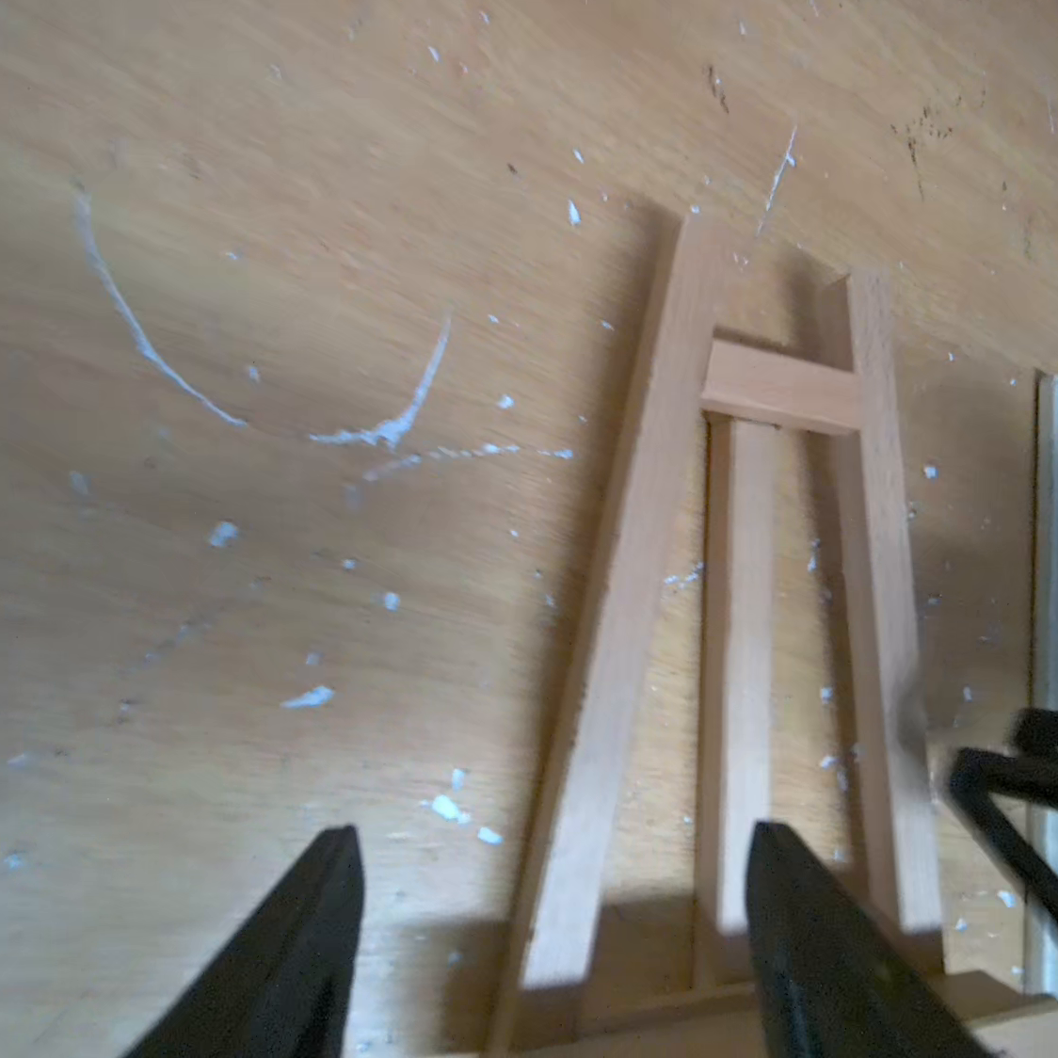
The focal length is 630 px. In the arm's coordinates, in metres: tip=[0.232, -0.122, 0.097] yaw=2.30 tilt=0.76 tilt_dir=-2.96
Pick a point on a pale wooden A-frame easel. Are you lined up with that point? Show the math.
Pale wooden A-frame easel: at (756, 389)
Spot straight below the gripper: (396, 746)
Error right in the picture ≈ 0.118 m
Error up in the picture ≈ 0.106 m
Picture right, in the arm's axes = (cos(yaw), sin(yaw)) = (cos(2.30), sin(2.30)) = (-0.666, 0.746)
Picture up, in the arm's axes = (-sin(yaw), cos(yaw)) = (-0.746, -0.666)
Move = error right × picture right + error up × picture up = 0.118 × (-0.666, 0.746) + 0.106 × (-0.746, -0.666) = (-0.158, 0.017) m
New position = tip + move = (0.232, -0.122) + (-0.158, 0.017) = (0.074, -0.105) m
Length of the move = √((-0.158)² + 0.017²) = 0.159 m
Lined up (within 0.02 m)? 0.159 ≥ 0.02, so no
